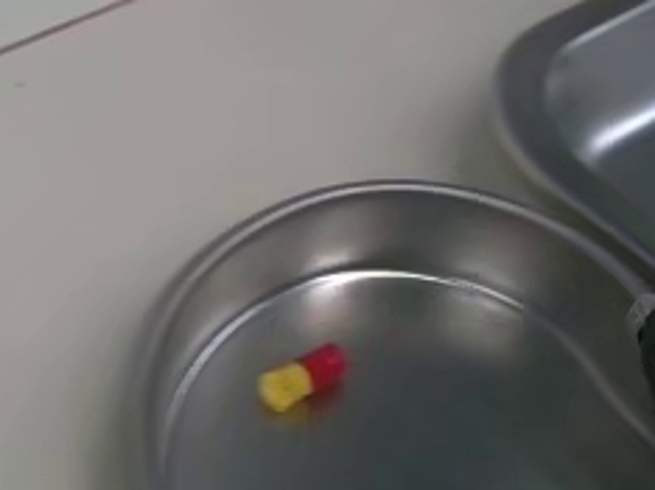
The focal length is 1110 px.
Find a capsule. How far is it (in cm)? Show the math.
Location: (306, 379)
Opposite edges: (261, 399), (345, 359)
Size in pixels = sqrt((345 - 261)^2 + (399 - 359)^2) = 93 px
Real size: about 1.9 cm
Distance = focal length * real size / size in pixels = 1110 * 1.9 / 93 = 22.7 cm
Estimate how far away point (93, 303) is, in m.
0.23
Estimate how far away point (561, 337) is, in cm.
22.5
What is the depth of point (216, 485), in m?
0.20
